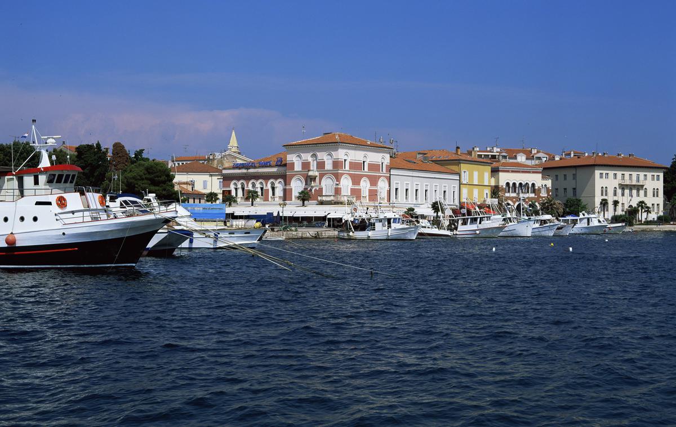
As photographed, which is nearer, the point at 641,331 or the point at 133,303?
the point at 641,331

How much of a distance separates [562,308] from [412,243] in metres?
48.4

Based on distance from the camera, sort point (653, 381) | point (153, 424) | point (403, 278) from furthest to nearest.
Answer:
point (403, 278), point (653, 381), point (153, 424)

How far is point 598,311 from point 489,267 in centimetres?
1885

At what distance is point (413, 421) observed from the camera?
13.7 m

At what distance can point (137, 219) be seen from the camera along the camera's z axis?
36.3 meters

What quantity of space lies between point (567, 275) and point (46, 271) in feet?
90.3

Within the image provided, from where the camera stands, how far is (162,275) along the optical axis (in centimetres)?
3741

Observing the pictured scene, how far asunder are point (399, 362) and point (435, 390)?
2.41m

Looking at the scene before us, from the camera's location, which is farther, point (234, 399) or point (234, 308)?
point (234, 308)

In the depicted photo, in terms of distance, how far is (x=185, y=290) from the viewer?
104 feet

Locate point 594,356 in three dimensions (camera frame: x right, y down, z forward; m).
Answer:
(6.65, 3.71, 19.06)

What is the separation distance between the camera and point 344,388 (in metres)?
15.7

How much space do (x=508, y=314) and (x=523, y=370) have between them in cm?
858

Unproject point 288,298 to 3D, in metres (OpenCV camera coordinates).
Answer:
(-1.95, 3.35, 29.06)

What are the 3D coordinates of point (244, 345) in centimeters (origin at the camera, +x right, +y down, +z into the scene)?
(-253, 356, 1980)

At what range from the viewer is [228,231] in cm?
5828

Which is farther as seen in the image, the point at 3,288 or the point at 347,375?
the point at 3,288

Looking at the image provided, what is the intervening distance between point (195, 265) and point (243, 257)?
826 cm

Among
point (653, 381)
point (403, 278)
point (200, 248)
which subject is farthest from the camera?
point (200, 248)

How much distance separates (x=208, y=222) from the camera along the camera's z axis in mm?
74875

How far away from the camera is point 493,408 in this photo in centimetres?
1445

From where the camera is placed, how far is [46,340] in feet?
66.8
